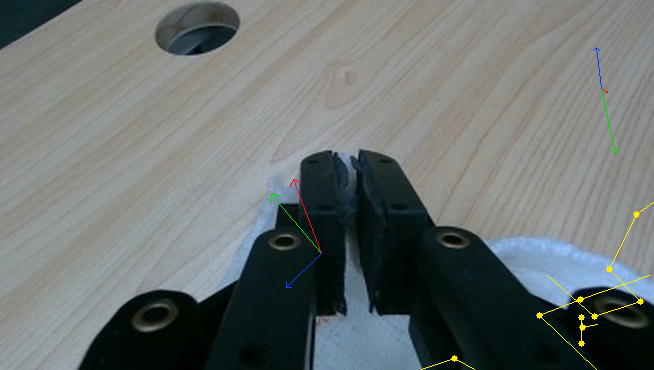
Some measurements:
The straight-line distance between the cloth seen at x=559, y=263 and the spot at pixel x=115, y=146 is 191 mm.
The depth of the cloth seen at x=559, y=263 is 129 mm.
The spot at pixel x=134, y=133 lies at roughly 179 mm from the camera.
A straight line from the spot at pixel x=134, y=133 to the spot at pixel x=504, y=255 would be 169 mm long.
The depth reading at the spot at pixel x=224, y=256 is 144 mm.
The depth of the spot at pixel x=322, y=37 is 211 mm.
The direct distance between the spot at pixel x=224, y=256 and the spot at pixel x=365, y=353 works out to 63 mm.
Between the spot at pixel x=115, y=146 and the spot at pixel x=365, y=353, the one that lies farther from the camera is the spot at pixel x=115, y=146.
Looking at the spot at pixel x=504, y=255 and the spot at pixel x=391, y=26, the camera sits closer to the spot at pixel x=504, y=255.
